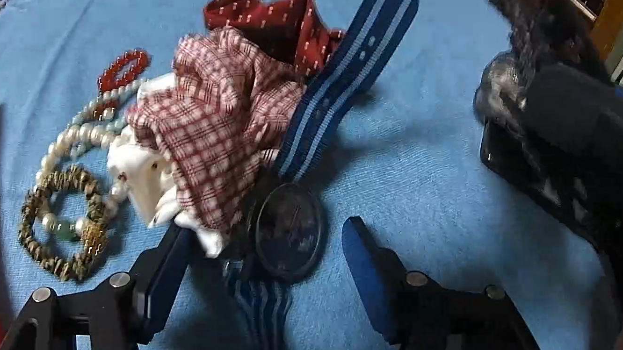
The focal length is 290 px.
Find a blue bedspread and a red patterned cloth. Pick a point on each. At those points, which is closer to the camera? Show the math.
Blue bedspread: pixel (402, 167), depth ≈ 14.3 cm
Red patterned cloth: pixel (222, 123), depth ≈ 10.5 cm
Compare the depths: 10.5 < 14.3
Closer to the camera: red patterned cloth
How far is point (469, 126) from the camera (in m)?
0.160
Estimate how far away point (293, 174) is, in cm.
11.5
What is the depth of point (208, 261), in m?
0.118
